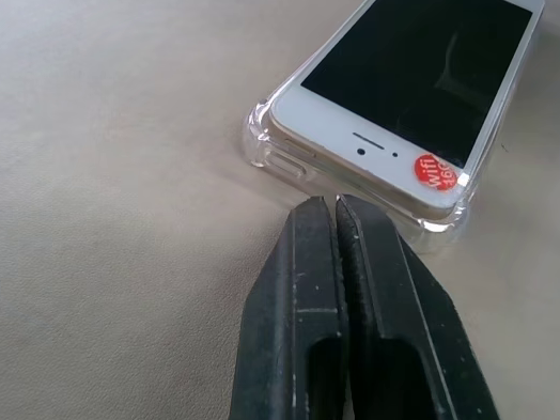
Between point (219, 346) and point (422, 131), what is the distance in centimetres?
7.4

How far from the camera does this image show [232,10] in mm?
149

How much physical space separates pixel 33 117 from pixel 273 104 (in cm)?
6.5

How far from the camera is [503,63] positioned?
13.5 cm

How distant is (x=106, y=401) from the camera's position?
0.261 feet

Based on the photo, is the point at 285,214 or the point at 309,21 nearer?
the point at 285,214

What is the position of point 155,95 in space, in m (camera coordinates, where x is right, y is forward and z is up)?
(-0.036, 0.123, 0.034)

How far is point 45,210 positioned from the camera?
99mm

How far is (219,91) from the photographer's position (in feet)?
0.416

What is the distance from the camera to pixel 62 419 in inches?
3.05

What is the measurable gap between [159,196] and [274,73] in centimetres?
5.7

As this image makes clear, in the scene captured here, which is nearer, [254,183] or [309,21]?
[254,183]

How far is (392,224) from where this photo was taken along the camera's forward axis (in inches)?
3.23

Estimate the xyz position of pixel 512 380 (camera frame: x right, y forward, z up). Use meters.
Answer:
(0.051, 0.091, -0.037)

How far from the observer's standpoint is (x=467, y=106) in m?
0.123

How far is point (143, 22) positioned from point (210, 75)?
0.111 feet

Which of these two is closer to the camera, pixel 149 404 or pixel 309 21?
pixel 149 404

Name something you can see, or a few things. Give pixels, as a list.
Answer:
- clear plastic phone case (262, 140)
- white smartphone (406, 75)
